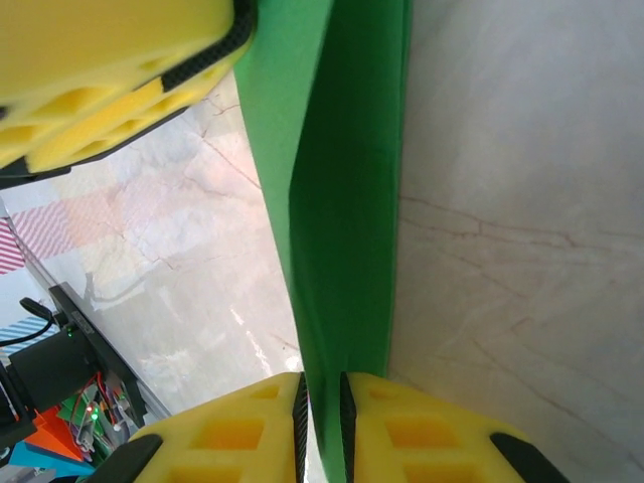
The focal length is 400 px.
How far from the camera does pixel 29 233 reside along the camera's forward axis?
446 millimetres

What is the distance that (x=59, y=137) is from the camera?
3.08 inches

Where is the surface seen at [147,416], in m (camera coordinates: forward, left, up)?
(0.357, 0.154, -0.157)

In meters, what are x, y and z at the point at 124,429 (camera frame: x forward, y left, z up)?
(0.404, 0.199, -0.192)

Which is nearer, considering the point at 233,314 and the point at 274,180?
the point at 274,180

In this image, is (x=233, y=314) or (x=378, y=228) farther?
(x=233, y=314)

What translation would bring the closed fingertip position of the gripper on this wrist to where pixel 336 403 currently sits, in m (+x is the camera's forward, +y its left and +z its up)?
(0.000, -0.003, -0.003)

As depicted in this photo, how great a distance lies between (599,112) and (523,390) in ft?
0.159

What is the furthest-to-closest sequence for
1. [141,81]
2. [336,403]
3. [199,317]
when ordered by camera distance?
[199,317] → [336,403] → [141,81]

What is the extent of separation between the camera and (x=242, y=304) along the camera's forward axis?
0.136 metres

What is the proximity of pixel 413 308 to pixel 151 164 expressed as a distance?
4.36 inches

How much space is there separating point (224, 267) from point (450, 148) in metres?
0.092

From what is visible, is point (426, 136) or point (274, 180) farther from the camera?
point (274, 180)

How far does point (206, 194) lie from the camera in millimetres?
124

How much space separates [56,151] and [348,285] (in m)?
0.068

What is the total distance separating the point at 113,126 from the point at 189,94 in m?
0.018

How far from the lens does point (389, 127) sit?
6.9 cm

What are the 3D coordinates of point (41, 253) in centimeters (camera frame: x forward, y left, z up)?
(43.9, 30.9, -1.1)

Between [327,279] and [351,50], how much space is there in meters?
0.047

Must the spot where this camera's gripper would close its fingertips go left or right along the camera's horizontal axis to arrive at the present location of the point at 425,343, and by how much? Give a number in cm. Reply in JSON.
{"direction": "right", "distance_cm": 2.1}

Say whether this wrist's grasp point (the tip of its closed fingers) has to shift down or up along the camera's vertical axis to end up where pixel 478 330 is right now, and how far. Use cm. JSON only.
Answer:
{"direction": "up", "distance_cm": 1.9}

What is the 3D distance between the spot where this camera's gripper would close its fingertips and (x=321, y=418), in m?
0.006

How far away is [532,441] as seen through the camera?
7.3 cm

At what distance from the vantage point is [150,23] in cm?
5.5

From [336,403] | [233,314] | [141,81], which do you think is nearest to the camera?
[141,81]

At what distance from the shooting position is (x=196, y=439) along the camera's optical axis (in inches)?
2.55

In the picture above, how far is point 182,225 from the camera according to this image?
5.74 inches
